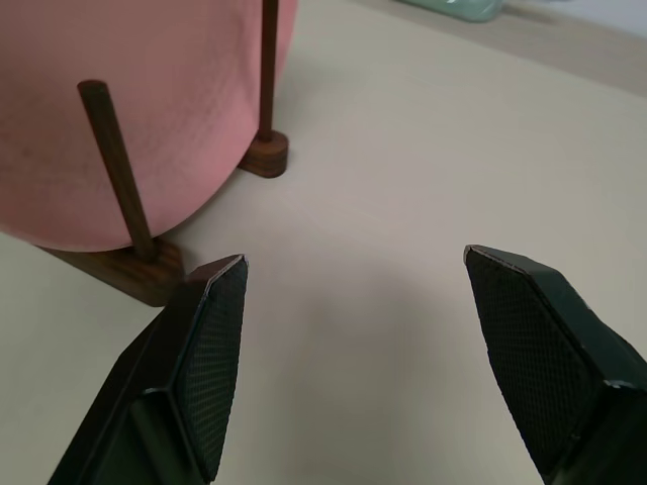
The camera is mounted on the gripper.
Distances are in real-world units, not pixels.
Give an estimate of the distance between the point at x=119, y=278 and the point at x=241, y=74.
0.116 metres
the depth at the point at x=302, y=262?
0.186 metres
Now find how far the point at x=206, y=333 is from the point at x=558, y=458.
0.062 metres
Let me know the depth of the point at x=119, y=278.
0.162 metres
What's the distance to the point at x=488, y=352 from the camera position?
0.090 metres
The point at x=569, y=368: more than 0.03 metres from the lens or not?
yep
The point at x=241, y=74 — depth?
0.202 metres
